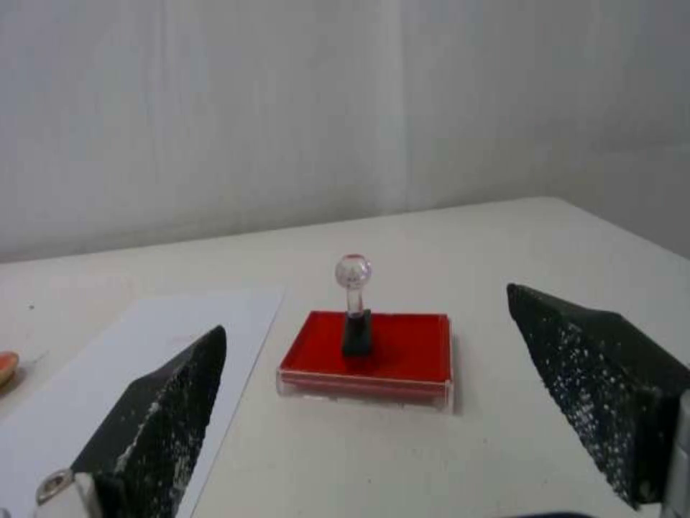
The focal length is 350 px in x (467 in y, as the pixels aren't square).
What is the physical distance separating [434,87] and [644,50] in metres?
0.349

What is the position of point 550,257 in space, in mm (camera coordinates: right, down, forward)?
(270, -4, 457)

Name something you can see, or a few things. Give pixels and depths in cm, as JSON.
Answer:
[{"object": "stamp", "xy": [355, 317], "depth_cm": 31.2}]

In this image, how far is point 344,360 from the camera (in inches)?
11.94

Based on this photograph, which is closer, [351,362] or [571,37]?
[351,362]

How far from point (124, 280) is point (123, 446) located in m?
0.562

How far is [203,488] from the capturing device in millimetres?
235

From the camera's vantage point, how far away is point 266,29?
23.17 inches

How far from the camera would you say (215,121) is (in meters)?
0.634

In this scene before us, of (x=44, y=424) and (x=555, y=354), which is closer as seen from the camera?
(x=555, y=354)

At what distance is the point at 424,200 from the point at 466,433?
463 mm

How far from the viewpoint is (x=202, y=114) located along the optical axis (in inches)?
24.85

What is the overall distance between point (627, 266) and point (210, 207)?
0.663m

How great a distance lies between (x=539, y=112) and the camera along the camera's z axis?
0.618 meters

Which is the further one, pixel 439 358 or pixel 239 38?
pixel 239 38

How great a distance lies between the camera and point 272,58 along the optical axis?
601 millimetres

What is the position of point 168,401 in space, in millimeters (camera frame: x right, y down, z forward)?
(-43, 26, 85)

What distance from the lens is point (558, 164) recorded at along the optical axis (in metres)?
0.644
